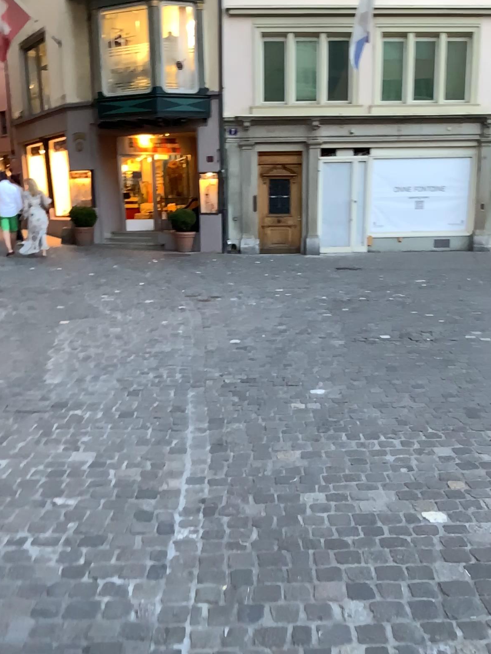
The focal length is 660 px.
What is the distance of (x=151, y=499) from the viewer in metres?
2.88

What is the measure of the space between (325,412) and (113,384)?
4.91ft

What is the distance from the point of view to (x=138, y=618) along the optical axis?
2070 mm

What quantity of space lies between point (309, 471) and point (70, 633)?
1.43 m

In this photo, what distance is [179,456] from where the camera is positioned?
3357 millimetres

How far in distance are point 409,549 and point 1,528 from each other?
5.18ft

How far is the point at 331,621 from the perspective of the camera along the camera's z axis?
2021mm

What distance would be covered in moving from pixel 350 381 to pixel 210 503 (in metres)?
1.94

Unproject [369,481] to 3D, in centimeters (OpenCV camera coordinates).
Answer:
(56, 70, 300)

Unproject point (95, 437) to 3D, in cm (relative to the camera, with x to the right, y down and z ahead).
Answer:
(-81, 60, 359)

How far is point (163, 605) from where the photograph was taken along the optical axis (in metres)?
2.13

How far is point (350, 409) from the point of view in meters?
4.01

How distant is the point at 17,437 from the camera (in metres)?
3.56

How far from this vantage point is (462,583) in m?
2.18

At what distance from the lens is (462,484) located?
292 centimetres

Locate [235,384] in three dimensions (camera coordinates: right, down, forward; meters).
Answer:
(-0.07, 0.40, 4.54)
